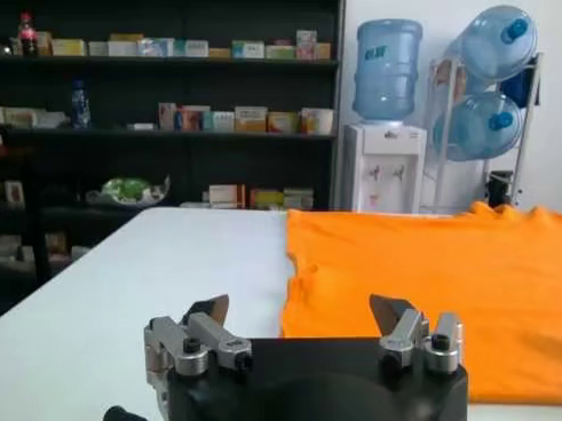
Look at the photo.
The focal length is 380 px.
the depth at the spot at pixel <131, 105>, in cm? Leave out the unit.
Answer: 190.5
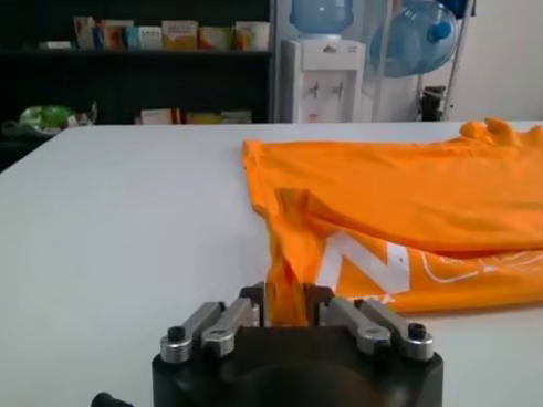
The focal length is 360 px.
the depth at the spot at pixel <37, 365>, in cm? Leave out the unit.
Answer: 18.3
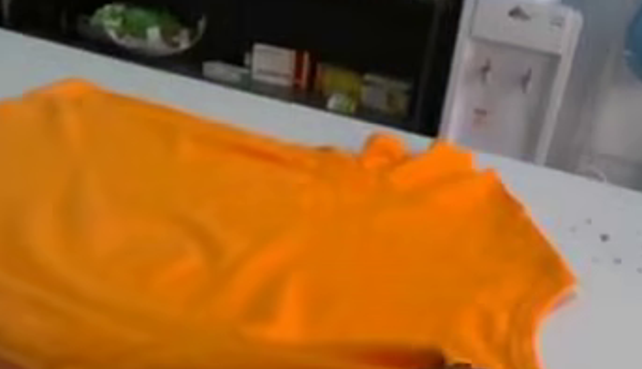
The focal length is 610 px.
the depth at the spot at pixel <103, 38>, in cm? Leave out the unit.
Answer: 211.0
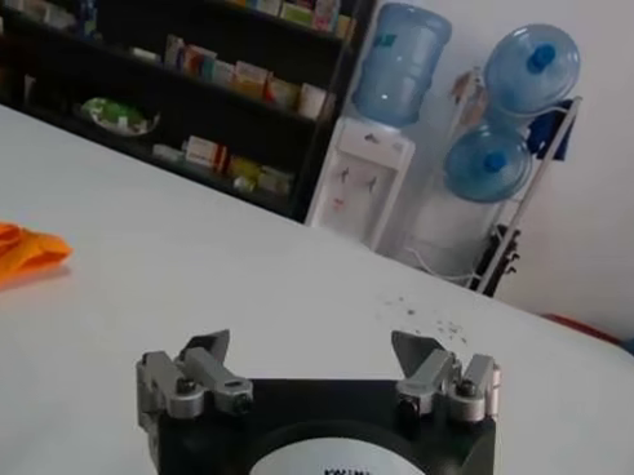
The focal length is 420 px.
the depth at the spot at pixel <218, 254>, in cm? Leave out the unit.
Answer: 52.1
